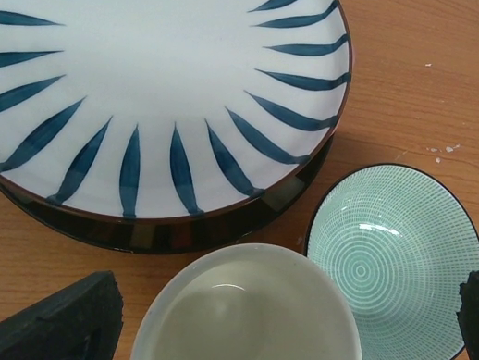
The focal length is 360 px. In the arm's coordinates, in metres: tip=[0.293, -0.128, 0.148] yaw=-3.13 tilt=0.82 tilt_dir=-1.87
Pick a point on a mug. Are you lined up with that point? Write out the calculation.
Mug: at (252, 313)
Going straight down, the gripper lands at: (220, 291)
Offset right in the image ≈ 0.021 m
Offset up in the image ≈ -0.012 m
Image right, in the arm's axes = (cos(yaw), sin(yaw)) = (cos(-3.13), sin(-3.13)) = (-1.000, -0.012)
Image up, in the arm's axes = (-sin(yaw), cos(yaw)) = (0.012, -1.000)
Move = offset right × image right + offset up × image up = 0.021 × (-1.000, -0.012) + (-0.012) × (0.012, -1.000) = (-0.021, 0.012) m
Goal = tip + move = (0.293, -0.128) + (-0.021, 0.012) = (0.272, -0.116) m
Length of the move = √((-0.021)² + 0.012²) = 0.024 m
Lined up (within 0.02 m)? 0.024 ≥ 0.02, so no
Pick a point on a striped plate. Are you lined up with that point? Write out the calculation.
Striped plate: at (172, 71)
Going straight down, the gripper lands at: (220, 291)
Offset right in the image ≈ -0.040 m
Offset up in the image ≈ 0.107 m
Image right, in the arm's axes = (cos(yaw), sin(yaw)) = (cos(-3.13), sin(-3.13)) = (-1.000, -0.012)
Image up, in the arm's axes = (-sin(yaw), cos(yaw)) = (0.012, -1.000)
Move = offset right × image right + offset up × image up = -0.040 × (-1.000, -0.012) + 0.107 × (0.012, -1.000) = (0.041, -0.107) m
Goal = tip + move = (0.293, -0.128) + (0.041, -0.107) = (0.334, -0.235) m
Length of the move = √(0.041² + (-0.107)²) = 0.115 m
Lined up (within 0.02 m)? 0.115 ≥ 0.02, so no
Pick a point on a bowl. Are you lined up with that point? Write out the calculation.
Bowl: at (394, 239)
Going straight down, the gripper lands at: (220, 291)
Offset right in the image ≈ 0.114 m
Offset up in the image ≈ 0.034 m
Image right, in the arm's axes = (cos(yaw), sin(yaw)) = (cos(-3.13), sin(-3.13)) = (-1.000, -0.012)
Image up, in the arm's axes = (-sin(yaw), cos(yaw)) = (0.012, -1.000)
Move = offset right × image right + offset up × image up = 0.114 × (-1.000, -0.012) + 0.034 × (0.012, -1.000) = (-0.114, -0.035) m
Goal = tip + move = (0.293, -0.128) + (-0.114, -0.035) = (0.179, -0.163) m
Length of the move = √((-0.114)² + (-0.035)²) = 0.119 m
Lined up (within 0.02 m)? 0.119 ≥ 0.02, so no
